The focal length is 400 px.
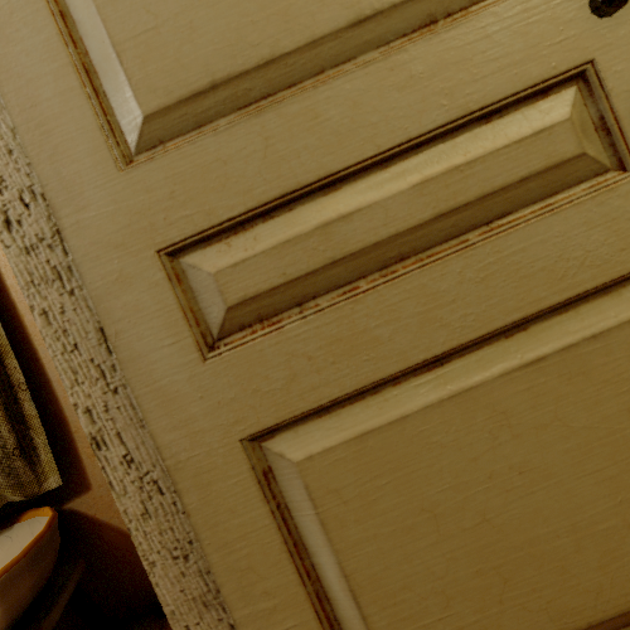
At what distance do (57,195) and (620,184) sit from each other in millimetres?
985

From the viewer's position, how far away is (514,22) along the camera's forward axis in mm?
684

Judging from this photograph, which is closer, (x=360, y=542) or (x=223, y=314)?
(x=223, y=314)

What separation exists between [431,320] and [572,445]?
33 centimetres

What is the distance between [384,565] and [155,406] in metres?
0.50

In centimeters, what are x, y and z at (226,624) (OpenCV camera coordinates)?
(-17, 57, 80)

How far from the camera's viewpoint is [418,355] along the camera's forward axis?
734 millimetres

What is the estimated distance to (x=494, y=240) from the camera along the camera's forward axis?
721 mm

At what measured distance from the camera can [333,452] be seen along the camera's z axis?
2.43 feet

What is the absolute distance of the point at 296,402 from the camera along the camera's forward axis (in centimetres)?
73

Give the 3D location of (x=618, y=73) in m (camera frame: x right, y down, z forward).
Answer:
(0.52, -0.42, 0.70)

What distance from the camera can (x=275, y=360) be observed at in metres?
0.72

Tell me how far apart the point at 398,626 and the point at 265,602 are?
0.24 metres

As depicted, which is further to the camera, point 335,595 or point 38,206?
point 335,595

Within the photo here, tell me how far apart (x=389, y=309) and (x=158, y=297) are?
409 mm

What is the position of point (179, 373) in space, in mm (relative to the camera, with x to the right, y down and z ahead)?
(-242, 102, 710)

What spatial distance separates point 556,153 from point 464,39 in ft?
0.83

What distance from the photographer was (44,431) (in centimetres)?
156

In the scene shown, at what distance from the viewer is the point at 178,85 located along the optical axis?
0.66 metres

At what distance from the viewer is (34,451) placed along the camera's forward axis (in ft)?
4.82
